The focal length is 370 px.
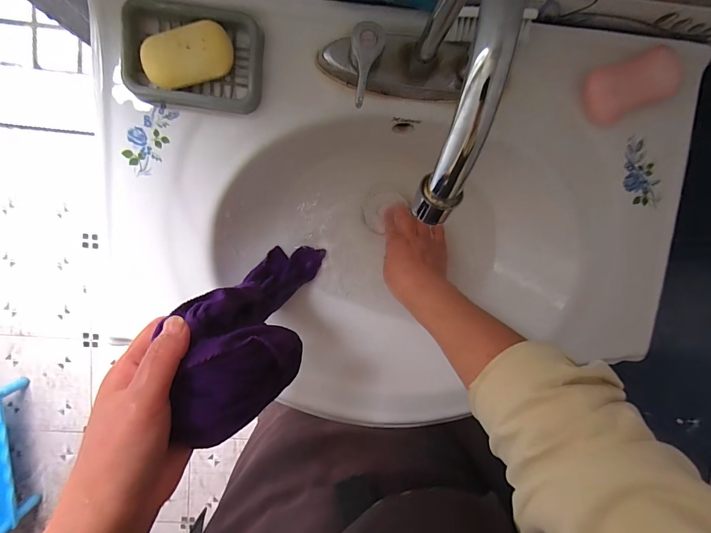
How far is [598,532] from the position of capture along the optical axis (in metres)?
0.182

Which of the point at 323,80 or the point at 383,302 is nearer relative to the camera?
the point at 323,80

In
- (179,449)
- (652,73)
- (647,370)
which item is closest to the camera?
(179,449)

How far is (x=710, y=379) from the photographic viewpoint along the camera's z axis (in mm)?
454

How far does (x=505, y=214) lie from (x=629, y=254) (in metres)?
0.134

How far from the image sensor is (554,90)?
1.227 feet

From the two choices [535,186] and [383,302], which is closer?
[535,186]

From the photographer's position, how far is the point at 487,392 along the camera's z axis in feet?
0.918

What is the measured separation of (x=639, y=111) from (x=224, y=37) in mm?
404

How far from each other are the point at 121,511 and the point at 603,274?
1.492ft

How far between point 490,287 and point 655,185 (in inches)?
7.90

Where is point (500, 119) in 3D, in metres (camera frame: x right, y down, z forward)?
(0.164, -0.165, 0.415)

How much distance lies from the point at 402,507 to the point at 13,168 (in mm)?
1332

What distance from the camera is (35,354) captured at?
44.30 inches

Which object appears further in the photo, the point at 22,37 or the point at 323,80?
the point at 22,37

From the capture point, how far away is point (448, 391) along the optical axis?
1.321 ft

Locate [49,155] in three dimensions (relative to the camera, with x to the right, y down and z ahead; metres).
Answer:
(-0.861, -0.314, 1.063)

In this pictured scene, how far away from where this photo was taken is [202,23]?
12.80 inches

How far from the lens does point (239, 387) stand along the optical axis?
237mm

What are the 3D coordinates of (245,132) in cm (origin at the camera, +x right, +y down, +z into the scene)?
(-10.8, -13.3, 37.0)

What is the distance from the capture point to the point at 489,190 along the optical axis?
0.449m

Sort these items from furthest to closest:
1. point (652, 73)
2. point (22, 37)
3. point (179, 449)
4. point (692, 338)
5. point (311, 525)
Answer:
point (22, 37) → point (692, 338) → point (652, 73) → point (311, 525) → point (179, 449)

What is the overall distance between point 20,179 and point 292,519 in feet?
4.032
